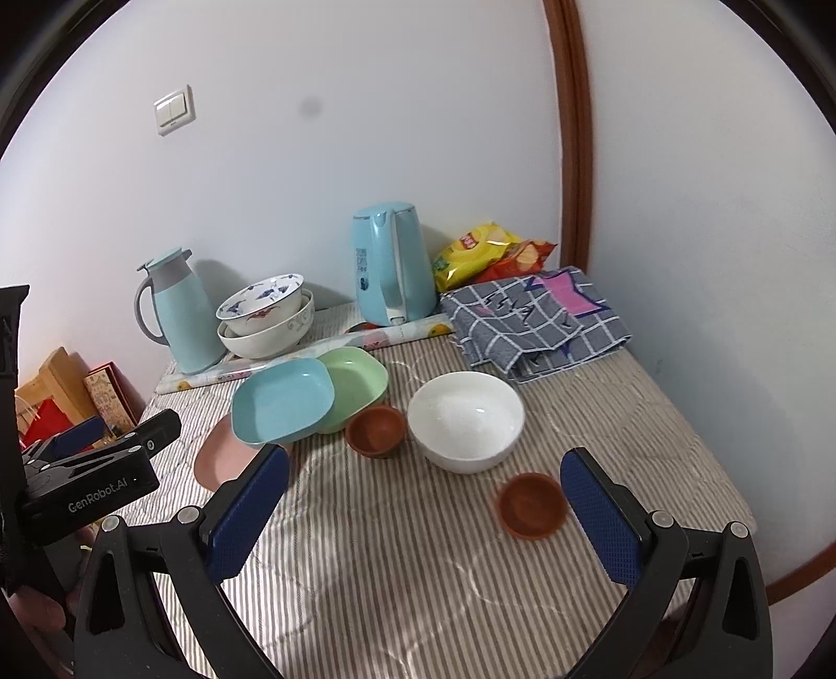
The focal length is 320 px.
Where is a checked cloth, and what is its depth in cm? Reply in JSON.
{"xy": [538, 318], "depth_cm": 48.6}
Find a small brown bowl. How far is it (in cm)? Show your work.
Position in the image: (375, 431)
Opposite edges: (355, 452), (398, 410)
Span in pixels = √((398 - 355)² + (452 - 410)²) = 60 px
Real span ≈ 7.2 cm
Distance = focal length × real span / span in pixels = 320 × 7.2 / 60 = 38.4 cm
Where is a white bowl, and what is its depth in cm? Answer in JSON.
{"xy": [465, 421], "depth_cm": 37.2}
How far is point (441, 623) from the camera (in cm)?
21.3
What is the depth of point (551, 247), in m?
0.570
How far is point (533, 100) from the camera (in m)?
0.494
